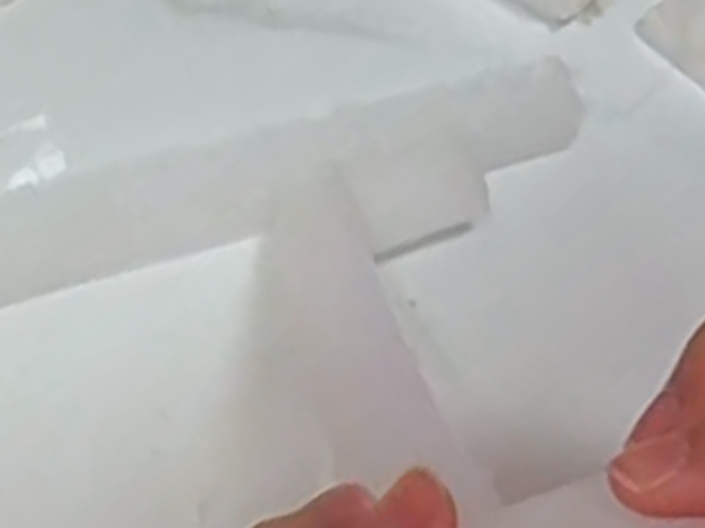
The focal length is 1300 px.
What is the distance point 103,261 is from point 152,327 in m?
0.028

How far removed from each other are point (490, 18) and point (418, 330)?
12.7cm

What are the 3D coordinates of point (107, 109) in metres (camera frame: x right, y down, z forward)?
(-0.082, -0.052, 0.434)

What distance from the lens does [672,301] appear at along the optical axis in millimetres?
424

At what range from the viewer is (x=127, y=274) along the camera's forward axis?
16.14 inches

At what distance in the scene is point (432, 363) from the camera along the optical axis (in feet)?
1.307

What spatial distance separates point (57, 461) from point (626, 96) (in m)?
0.226

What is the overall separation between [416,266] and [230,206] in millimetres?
62

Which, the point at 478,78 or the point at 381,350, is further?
the point at 478,78

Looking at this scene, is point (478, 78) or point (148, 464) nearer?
point (148, 464)

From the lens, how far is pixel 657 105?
452 mm

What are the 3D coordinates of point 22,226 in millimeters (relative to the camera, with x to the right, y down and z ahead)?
(-106, -12, 418)

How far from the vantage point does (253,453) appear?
0.387m

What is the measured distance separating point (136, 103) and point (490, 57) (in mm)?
123

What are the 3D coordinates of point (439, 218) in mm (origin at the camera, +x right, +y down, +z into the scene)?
(27, -14, 407)

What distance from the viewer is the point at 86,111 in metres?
0.435

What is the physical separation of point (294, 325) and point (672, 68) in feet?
0.548

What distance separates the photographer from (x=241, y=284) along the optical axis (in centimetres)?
40.4

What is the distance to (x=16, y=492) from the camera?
1.256ft

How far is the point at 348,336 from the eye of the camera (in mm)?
394

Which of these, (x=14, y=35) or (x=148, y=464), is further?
(x=14, y=35)
